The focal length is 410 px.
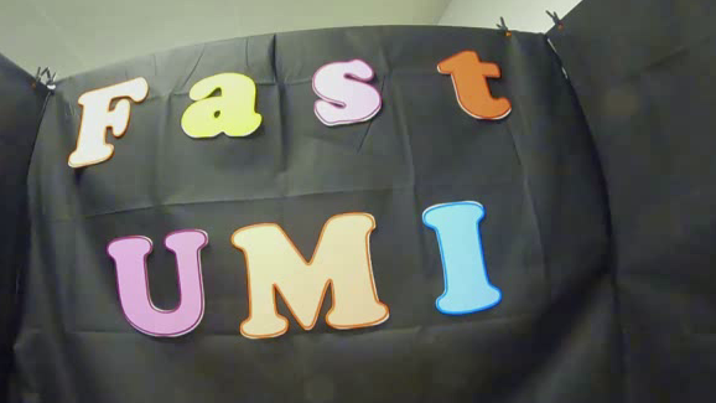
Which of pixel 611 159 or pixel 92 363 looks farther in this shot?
pixel 611 159

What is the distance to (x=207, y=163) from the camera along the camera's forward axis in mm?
1035

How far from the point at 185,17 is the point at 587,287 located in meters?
2.419

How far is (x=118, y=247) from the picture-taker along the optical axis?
931mm

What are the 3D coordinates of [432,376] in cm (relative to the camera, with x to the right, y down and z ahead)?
(18.9, 44.3, 85.6)

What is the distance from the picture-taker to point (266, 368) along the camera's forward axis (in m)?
0.851

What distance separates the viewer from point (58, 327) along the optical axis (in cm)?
83.7

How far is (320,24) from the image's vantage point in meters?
2.313

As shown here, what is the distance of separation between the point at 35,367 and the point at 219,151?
0.870 m

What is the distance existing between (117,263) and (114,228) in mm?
111

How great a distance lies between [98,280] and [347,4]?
2123 mm

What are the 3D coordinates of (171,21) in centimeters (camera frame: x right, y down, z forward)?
(-101.1, -128.3, 204.7)

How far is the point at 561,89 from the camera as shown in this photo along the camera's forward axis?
116.7 centimetres

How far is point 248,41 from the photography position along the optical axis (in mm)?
1192

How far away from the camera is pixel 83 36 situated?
194.7 cm

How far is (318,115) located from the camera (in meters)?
1.105

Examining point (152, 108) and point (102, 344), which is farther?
point (152, 108)

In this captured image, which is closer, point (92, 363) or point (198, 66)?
point (92, 363)

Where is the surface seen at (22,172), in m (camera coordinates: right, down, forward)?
(-1.021, -0.169, 0.965)

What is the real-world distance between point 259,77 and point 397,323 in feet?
2.808

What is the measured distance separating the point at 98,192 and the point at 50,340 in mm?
498
